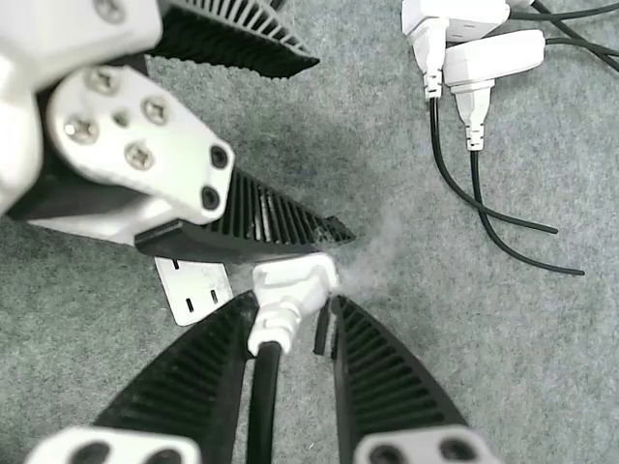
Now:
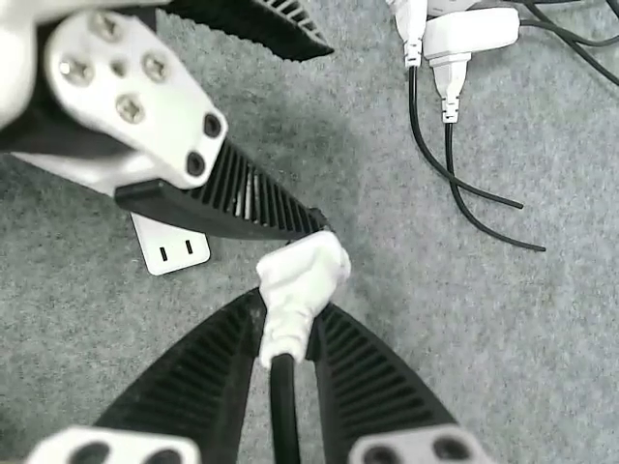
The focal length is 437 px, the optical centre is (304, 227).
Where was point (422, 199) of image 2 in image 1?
[448, 230]
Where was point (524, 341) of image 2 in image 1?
[565, 370]
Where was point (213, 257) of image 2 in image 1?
hidden
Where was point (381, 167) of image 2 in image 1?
[404, 201]
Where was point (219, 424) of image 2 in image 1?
on the gripper
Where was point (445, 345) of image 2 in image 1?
[479, 378]
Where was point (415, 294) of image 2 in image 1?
[444, 327]
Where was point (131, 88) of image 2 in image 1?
moved
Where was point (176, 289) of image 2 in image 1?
hidden
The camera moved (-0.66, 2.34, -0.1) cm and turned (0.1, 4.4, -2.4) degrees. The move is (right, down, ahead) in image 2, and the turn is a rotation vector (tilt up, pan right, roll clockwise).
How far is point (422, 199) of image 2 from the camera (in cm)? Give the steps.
In image 1: (448, 230)
Lens distortion: small
Without the rotation = (448, 230) rotated by (-0.1, -4.4, 2.4) degrees = (411, 236)
Disparity in y = 236 - 199 = 37 px
Pixels from centre = 236 - 227 = 9 px
Depth = (focal length × move down - pixels from centre × move ahead) / disparity = (437 × 2.34 - 9 × (-0.1)) / 37 = (1022.58 - (-0.9)) / 37 = 1023.48 / 37 = 27.7 cm
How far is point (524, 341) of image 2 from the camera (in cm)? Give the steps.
In image 1: (565, 370)
Lens distortion: small
Without the rotation = (565, 370) rotated by (-0.1, -4.4, 2.4) degrees = (516, 375)
Disparity in y = 375 - 341 = 34 px
Pixels from centre = 375 - 227 = 148 px
Depth = (focal length × move down - pixels from centre × move ahead) / disparity = (437 × 2.34 - 148 × (-0.1)) / 34 = (1022.58 - (-14.8)) / 34 = 1037.38 / 34 = 30.5 cm
